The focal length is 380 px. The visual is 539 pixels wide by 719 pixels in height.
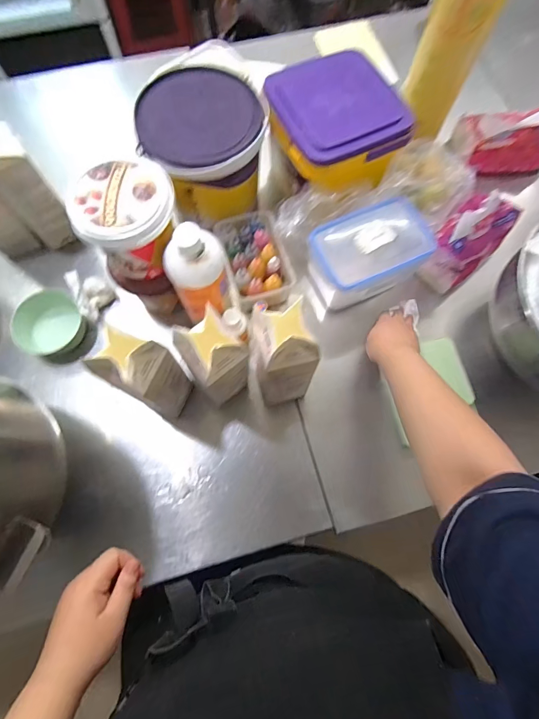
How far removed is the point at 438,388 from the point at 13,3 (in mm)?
2085

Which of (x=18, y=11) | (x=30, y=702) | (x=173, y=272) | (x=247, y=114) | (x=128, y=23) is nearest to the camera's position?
(x=30, y=702)

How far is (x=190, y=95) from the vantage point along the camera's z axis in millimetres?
604

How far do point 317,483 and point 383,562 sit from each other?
8.43 inches

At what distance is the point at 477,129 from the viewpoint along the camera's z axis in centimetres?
74.5

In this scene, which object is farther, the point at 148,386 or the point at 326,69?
the point at 326,69

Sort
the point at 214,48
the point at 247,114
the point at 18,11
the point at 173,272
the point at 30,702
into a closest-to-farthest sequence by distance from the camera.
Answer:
the point at 30,702 < the point at 173,272 < the point at 247,114 < the point at 214,48 < the point at 18,11

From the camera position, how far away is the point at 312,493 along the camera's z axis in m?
0.617

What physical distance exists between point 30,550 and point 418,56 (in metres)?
0.958

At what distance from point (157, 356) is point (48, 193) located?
1.249ft

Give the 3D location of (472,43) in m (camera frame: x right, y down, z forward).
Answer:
(0.339, -0.528, 0.633)

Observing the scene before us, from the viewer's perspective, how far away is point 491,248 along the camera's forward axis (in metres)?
0.711

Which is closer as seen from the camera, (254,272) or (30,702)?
(30,702)

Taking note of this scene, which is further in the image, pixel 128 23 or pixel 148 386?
pixel 128 23

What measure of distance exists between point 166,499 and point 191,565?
0.105 metres

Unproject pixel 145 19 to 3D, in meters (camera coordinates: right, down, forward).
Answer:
(-0.532, -1.459, 1.618)

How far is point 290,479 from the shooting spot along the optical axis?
630 mm

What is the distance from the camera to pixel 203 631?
0.334 meters

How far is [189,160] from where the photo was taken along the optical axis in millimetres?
605

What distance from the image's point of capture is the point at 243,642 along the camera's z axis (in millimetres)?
310

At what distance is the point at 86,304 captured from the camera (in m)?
0.660

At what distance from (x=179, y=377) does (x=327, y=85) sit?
21.75 inches

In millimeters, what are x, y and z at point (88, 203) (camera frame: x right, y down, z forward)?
(-228, -195, 472)
